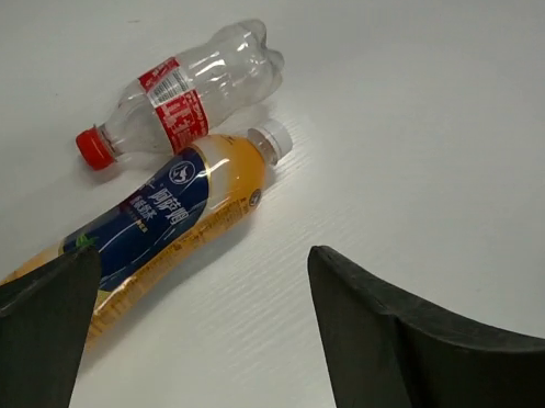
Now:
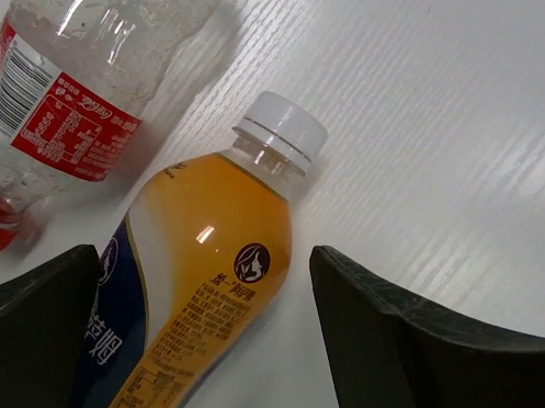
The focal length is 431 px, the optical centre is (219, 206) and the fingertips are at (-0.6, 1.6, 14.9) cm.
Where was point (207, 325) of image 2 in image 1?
[227, 219]
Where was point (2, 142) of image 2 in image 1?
[152, 105]
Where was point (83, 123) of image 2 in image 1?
[189, 116]
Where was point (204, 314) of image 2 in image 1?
[229, 213]
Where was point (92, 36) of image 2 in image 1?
[212, 82]
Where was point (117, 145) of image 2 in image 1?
[193, 137]
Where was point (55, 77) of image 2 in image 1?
[190, 89]
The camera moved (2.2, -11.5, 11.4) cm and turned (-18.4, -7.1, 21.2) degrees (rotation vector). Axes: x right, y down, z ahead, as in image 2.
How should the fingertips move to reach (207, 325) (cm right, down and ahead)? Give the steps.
Same point in image 1: (227, 219)
Lens distortion: small
Without the rotation = (227, 219) rotated by (18.4, 7.1, -21.2) degrees = (259, 65)
Parallax in y = 65 − 325 = -260 px
Pixels from centre = 65 − 206 = -141 px
Depth = (focal length × move down − pixels from centre × move ahead) / parallax = (431 × (-11.5) − (-141) × 11.4) / (-260) = (-4956.5 − (-1607.4)) / (-260) = -3349.1 / (-260) = 12.9 cm
Right of the camera = (x − centre x) × depth / focal length = (207 − 219) × 12.9 / 431 = -0.4 cm
Down from the camera = (y − centre y) × depth / focal length = (325 − 206) × 12.9 / 431 = 3.6 cm
Offset = (right, down, depth) − fingertips = (-0.4, 3.6, 12.9) − (-0.6, 1.6, 14.9) = (0.2, 2.0, -2.0) cm
Between the fingers? maybe
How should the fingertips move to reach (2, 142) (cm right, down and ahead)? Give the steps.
Same point in image 1: (152, 105)
Lens distortion: small
Without the rotation = (152, 105) rotated by (18.4, 7.1, -21.2) degrees = (137, -25)
Parallax in y = -25 − 142 = -167 px
Pixels from centre = -25 − 206 = -231 px
Depth = (focal length × move down − pixels from centre × move ahead) / parallax = (431 × (-11.5) − (-231) × 11.4) / (-167) = (-4956.5 − (-2633.4)) / (-167) = -2323.1 / (-167) = 13.9 cm
Right of the camera = (x − centre x) × depth / focal length = (2 − 219) × 13.9 / 431 = -7.0 cm
Down from the camera = (y − centre y) × depth / focal length = (142 − 206) × 13.9 / 431 = -2.1 cm
Offset = (right, down, depth) − fingertips = (-7.0, -2.1, 13.9) − (-0.6, 1.6, 14.9) = (-6.4, -3.7, -1.0) cm
Between the fingers? no
